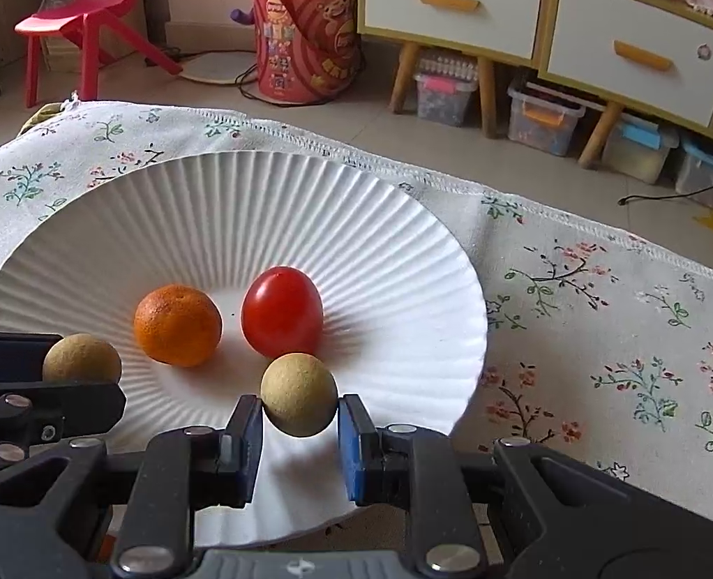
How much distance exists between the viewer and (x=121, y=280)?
0.745ft

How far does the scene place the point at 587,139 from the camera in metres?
1.021

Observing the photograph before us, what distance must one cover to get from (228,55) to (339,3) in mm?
490

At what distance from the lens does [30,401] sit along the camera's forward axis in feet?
0.382

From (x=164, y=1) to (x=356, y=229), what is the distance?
1.594m

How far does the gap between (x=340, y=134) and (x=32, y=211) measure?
0.849 meters

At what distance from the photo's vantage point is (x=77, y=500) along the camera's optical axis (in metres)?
0.065

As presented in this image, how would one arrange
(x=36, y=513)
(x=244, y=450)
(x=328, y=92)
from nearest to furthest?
1. (x=36, y=513)
2. (x=244, y=450)
3. (x=328, y=92)

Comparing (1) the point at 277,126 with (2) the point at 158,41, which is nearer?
(1) the point at 277,126

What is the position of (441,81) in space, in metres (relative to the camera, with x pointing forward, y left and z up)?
(1.055, -0.193, 0.448)

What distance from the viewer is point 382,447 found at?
10.1cm

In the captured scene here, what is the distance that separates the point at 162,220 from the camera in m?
0.248

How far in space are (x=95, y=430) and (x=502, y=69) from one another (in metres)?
1.073

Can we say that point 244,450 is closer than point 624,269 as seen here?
Yes

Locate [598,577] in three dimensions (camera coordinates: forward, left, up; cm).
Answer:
(5.1, -3.0, -3.4)

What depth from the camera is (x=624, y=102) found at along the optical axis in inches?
34.52

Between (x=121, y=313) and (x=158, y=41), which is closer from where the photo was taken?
(x=121, y=313)

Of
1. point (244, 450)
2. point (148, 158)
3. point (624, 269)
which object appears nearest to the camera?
point (244, 450)

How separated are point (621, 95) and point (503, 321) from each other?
865 millimetres

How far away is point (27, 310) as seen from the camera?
0.625 feet

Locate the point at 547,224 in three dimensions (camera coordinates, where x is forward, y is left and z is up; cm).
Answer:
(30.8, -12.0, 4.0)

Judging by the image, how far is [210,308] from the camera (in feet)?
0.668

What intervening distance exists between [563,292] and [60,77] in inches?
62.30
